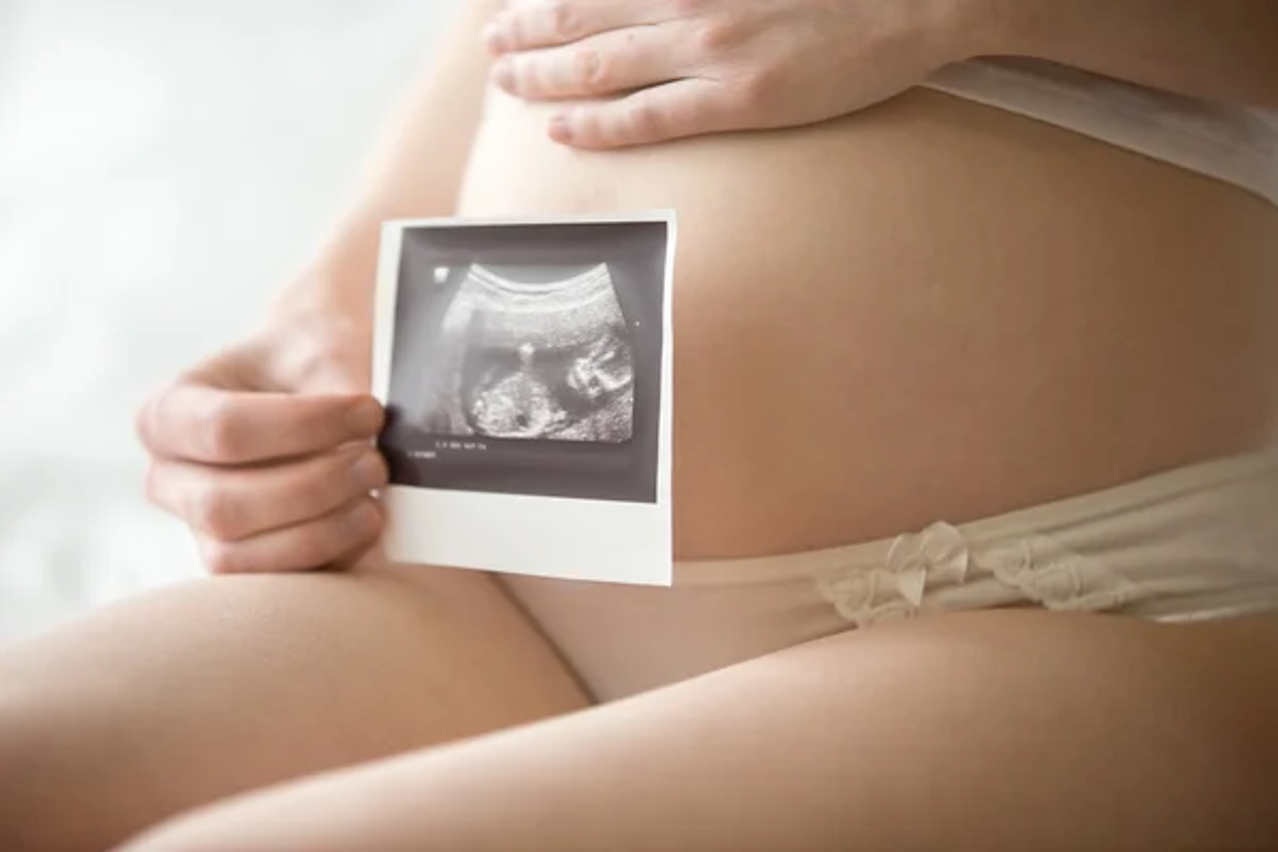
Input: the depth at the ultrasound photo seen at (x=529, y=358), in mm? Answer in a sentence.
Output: The z-distance from the camera to the ultrasound photo seen at (x=529, y=358) is 509 millimeters.
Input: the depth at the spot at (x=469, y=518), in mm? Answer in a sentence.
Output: The z-distance from the camera to the spot at (x=469, y=518) is 515 millimeters.
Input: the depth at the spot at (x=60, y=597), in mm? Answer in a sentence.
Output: The z-distance from the camera to the spot at (x=60, y=597) is 659 millimeters.
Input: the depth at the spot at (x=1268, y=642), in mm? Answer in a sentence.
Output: The z-distance from the camera to the spot at (x=1268, y=642) is 459 millimeters.
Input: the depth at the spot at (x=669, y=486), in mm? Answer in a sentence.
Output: The z-distance from the camera to the spot at (x=669, y=486) is 483 millimeters.
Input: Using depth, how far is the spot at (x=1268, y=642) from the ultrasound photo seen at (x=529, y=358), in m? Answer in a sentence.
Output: The spot at (x=1268, y=642) and the ultrasound photo seen at (x=529, y=358) sit about 0.208 meters from each other.
